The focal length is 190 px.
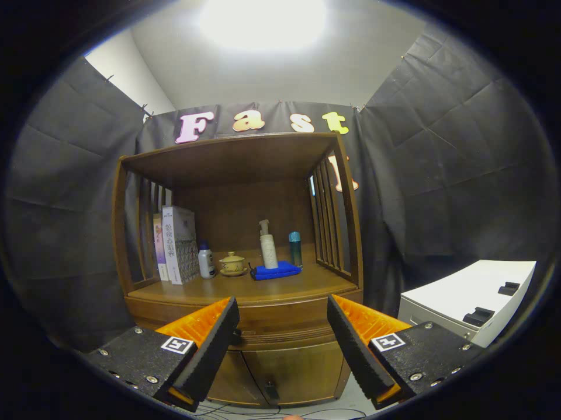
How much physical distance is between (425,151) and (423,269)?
736mm

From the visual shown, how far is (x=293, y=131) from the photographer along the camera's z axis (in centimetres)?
132.4

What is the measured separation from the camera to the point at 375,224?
1180 millimetres

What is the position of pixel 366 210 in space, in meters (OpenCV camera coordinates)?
(0.598, 0.002, 1.246)

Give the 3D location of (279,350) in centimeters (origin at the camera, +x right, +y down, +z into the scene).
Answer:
(-0.2, 35.1, 30.8)

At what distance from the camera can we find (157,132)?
1108 millimetres

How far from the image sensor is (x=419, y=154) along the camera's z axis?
2.714 feet

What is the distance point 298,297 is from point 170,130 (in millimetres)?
1502

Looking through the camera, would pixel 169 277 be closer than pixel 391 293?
Yes

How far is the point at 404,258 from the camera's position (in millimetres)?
918

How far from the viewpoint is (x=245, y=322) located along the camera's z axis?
1.026ft

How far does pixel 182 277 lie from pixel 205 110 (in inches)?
58.06

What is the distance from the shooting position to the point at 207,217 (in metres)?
0.683

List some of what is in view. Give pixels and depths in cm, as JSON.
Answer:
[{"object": "wooden cabinet", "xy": [239, 280], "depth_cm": 50.0}]

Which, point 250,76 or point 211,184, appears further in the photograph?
point 250,76

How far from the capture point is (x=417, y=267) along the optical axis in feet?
2.657

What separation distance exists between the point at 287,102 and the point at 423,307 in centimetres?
176.9

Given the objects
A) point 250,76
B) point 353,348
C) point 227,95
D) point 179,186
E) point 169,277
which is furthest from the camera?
point 227,95
